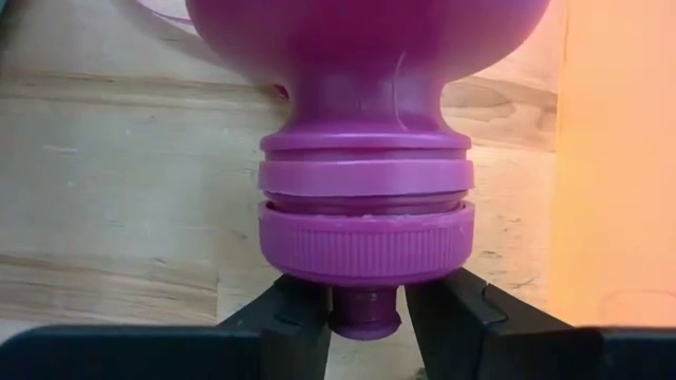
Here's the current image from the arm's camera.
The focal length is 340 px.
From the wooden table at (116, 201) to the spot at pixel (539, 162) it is 5.6 inches.
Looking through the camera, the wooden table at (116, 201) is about 4.2 inches away.
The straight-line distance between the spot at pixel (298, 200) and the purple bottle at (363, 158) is 0.6 inches.
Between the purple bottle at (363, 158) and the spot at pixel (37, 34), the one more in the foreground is the purple bottle at (363, 158).
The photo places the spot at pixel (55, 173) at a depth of 4.1 inches.
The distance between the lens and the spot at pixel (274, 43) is 2.5 inches.
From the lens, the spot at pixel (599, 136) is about 4.7 inches away.
